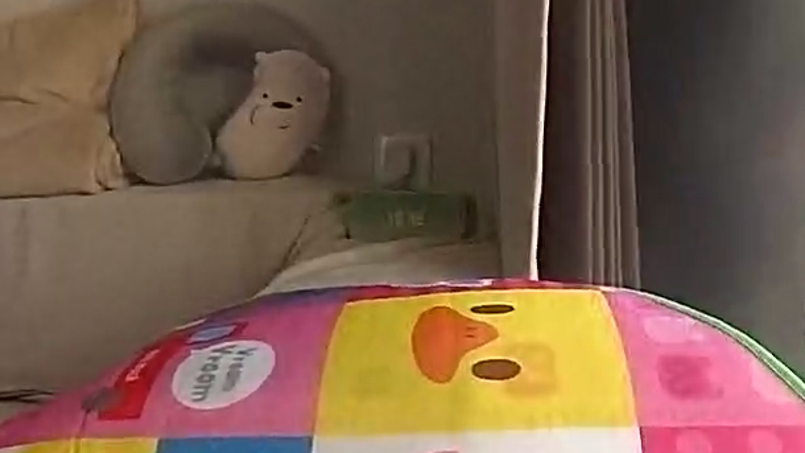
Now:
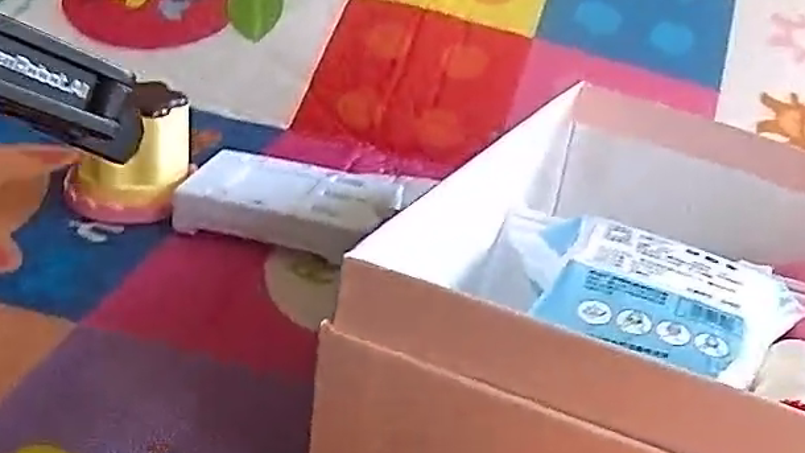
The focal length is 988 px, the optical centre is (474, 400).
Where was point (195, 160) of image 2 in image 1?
out of view
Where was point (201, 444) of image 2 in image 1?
out of view
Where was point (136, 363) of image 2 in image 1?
out of view
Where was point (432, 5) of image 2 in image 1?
out of view
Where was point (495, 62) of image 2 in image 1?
out of view
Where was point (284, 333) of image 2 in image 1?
out of view
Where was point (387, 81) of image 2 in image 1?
out of view
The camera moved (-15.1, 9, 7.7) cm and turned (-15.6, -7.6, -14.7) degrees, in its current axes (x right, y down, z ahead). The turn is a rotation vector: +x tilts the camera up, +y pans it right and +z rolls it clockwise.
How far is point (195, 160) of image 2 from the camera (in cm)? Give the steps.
Same point in image 1: out of view, so can't triangulate
Estimated depth ≈ 40.5 cm
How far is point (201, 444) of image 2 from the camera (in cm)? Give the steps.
Same point in image 1: out of view, so can't triangulate
Estimated depth ≈ 25.1 cm
